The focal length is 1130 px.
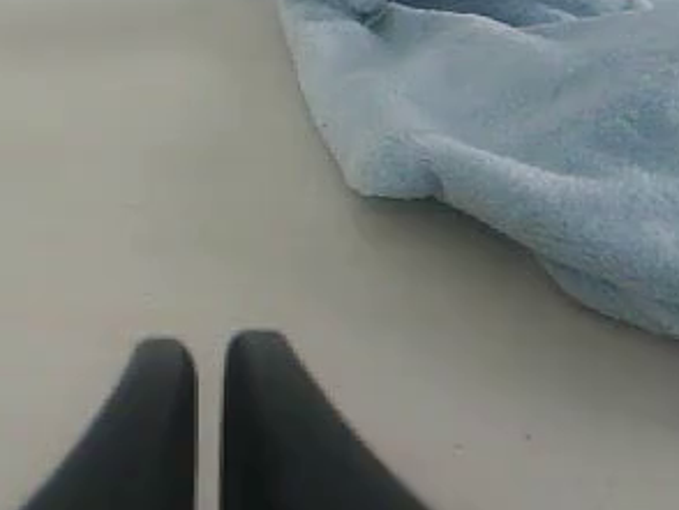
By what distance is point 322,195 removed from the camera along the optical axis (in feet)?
1.627

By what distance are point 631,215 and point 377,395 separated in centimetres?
11.7

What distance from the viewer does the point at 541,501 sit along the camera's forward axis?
1.209 ft

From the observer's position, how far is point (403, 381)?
0.405 meters

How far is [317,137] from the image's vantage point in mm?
536

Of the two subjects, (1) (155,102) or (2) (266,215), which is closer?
(2) (266,215)

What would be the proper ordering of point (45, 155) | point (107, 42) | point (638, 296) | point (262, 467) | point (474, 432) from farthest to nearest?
point (107, 42)
point (45, 155)
point (638, 296)
point (474, 432)
point (262, 467)

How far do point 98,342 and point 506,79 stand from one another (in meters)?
0.251

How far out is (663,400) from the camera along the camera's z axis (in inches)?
16.21

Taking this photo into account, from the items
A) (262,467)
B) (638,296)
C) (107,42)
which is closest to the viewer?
(262,467)

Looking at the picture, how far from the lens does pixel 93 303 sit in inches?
16.63

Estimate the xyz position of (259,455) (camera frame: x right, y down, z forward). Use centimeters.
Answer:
(-0.6, 1.6, 9.1)

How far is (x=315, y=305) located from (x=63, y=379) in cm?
10.0

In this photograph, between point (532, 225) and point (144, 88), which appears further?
point (144, 88)

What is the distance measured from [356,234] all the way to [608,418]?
12.6 centimetres

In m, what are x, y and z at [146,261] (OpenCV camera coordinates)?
(-0.076, 0.003, 0.446)

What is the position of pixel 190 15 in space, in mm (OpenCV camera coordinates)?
(-84, -137, 636)

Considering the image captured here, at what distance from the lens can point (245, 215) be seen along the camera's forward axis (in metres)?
0.478

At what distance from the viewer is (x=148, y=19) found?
62.6 cm

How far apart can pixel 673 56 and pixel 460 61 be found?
0.138m

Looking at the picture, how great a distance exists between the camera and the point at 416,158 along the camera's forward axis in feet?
1.589

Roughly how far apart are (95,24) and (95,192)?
0.171 metres

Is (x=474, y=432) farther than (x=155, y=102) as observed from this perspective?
No
